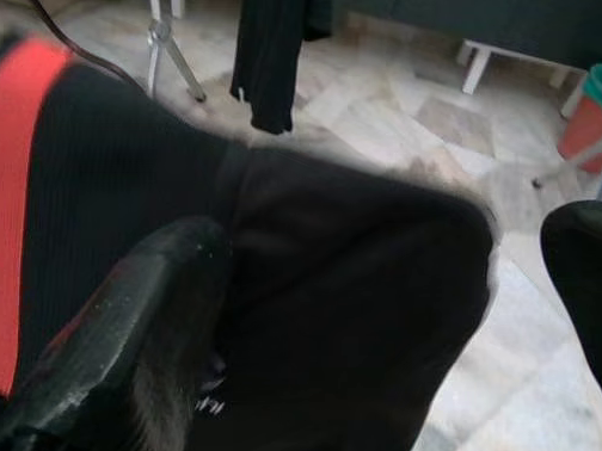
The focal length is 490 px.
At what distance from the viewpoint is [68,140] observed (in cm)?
11.2

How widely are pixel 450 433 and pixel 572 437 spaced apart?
23.2 centimetres

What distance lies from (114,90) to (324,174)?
0.176 feet

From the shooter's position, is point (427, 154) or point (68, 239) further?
point (427, 154)

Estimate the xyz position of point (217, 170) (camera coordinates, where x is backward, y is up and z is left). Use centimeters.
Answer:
(-11.9, 1.4, 2.0)

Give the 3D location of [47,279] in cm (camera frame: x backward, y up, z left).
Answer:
(-12.0, -1.3, 6.3)

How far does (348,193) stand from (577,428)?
0.972 meters

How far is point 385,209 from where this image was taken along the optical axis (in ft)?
0.399

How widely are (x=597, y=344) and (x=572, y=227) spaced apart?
0.072 ft

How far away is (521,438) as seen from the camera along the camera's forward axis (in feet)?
2.756

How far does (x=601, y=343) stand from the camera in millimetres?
83

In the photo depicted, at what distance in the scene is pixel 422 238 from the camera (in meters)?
0.125

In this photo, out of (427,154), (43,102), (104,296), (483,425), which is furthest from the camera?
(427,154)

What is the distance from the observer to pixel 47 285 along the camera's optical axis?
0.395 feet

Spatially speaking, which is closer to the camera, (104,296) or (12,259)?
(104,296)

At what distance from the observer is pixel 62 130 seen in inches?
4.37

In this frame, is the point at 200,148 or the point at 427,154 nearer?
the point at 200,148

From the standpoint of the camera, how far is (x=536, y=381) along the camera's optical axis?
908 millimetres

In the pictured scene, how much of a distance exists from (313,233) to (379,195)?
1.9 centimetres

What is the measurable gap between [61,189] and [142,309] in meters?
0.065

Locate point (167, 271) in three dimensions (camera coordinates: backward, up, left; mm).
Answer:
(-71, -7, 20)

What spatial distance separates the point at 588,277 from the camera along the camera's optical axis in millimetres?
86

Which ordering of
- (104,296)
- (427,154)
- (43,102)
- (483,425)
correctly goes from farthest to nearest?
1. (427,154)
2. (483,425)
3. (43,102)
4. (104,296)
